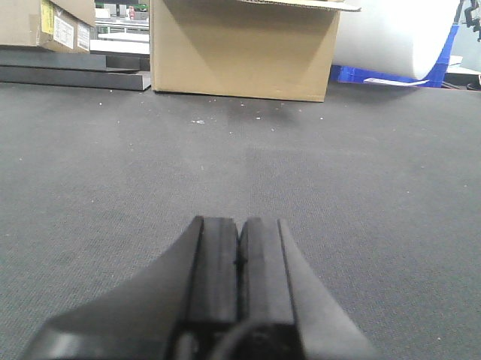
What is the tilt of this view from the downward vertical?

~65 degrees

